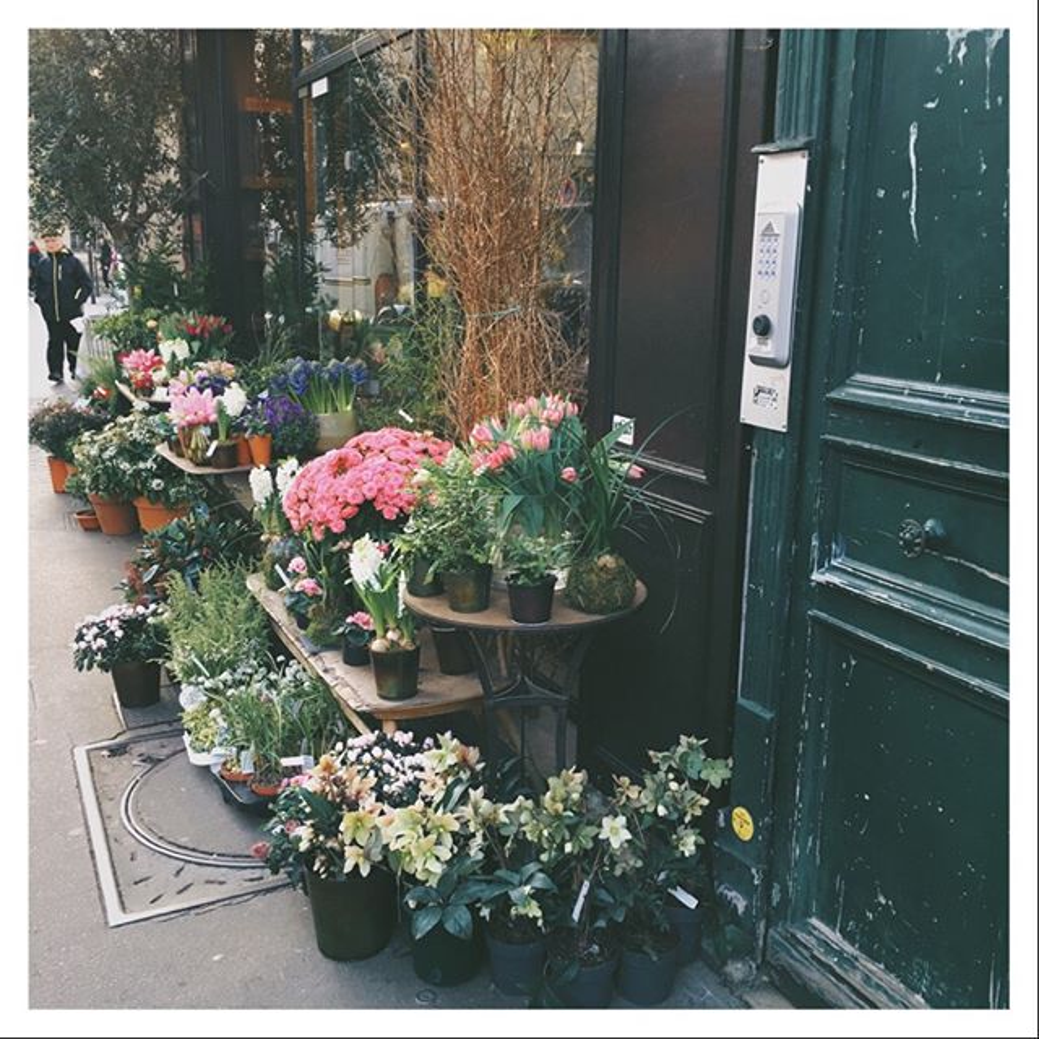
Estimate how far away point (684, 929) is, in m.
3.059
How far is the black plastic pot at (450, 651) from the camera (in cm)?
379.7
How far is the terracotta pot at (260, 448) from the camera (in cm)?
568.0
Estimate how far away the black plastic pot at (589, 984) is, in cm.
293.2
